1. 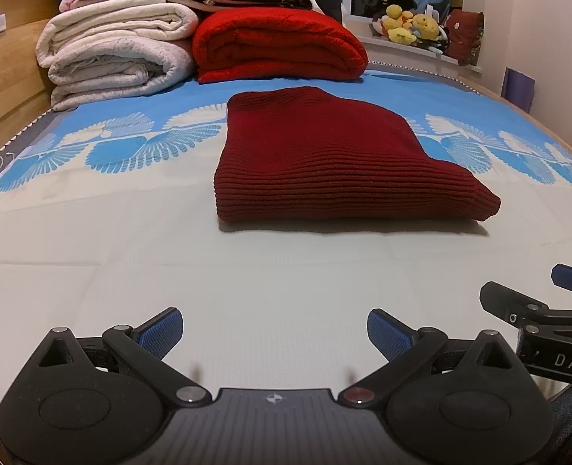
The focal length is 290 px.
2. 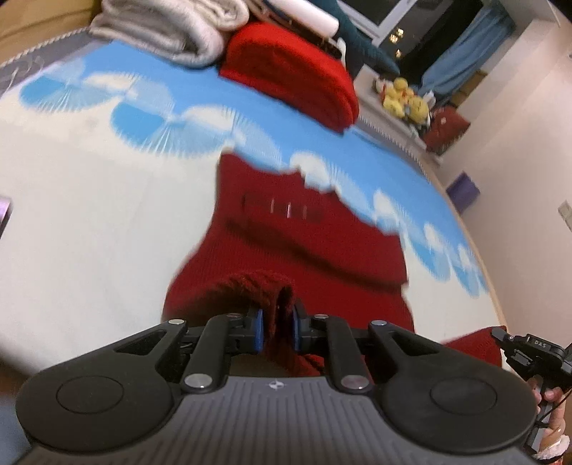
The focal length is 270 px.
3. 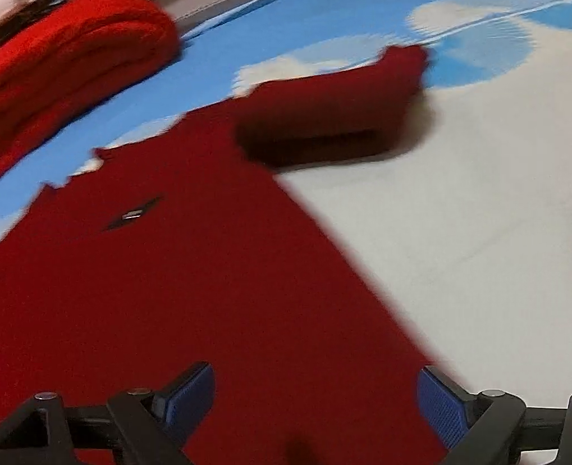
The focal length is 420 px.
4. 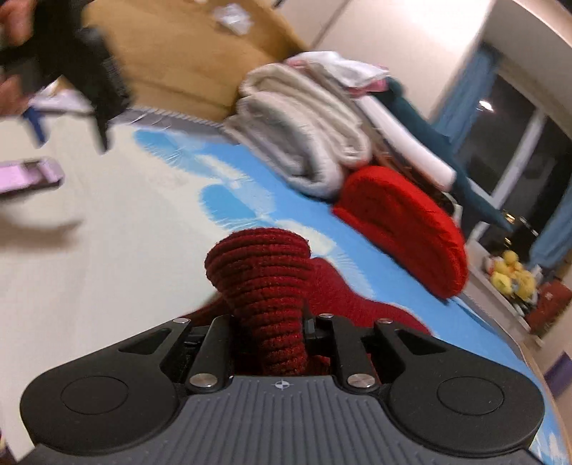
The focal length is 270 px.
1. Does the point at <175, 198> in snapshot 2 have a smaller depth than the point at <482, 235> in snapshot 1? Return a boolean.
false
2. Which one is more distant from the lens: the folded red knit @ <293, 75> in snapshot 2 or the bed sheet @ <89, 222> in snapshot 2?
folded red knit
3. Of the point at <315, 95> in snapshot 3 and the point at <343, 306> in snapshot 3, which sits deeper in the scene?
point at <315, 95> in snapshot 3
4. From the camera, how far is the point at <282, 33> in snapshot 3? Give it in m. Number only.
0.762
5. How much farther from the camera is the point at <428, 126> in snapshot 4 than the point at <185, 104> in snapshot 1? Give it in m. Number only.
0.284
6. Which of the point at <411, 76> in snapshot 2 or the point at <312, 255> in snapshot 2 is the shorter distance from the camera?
point at <312, 255> in snapshot 2
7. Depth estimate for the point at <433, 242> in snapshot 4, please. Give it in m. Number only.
0.814
